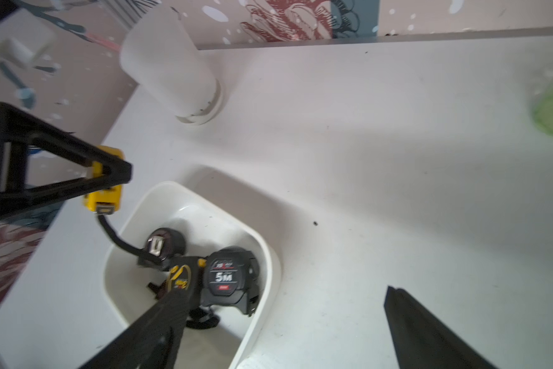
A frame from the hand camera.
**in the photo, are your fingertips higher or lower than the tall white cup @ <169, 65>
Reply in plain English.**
In the photo, the fingertips appear lower than the tall white cup @ <169, 65>.

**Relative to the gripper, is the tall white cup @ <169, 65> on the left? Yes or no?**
Yes.

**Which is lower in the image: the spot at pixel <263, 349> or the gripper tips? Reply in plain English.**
The spot at pixel <263, 349> is lower in the image.

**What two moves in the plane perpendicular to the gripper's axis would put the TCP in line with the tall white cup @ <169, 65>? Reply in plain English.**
To line the gripper up with the tall white cup @ <169, 65> in its own frame, it should move 181 mm to the left and 89 mm up.

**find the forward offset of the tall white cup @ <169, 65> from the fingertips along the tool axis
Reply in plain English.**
The tall white cup @ <169, 65> lies ahead of the gripper tips, along the gripper axis, by 300 mm.

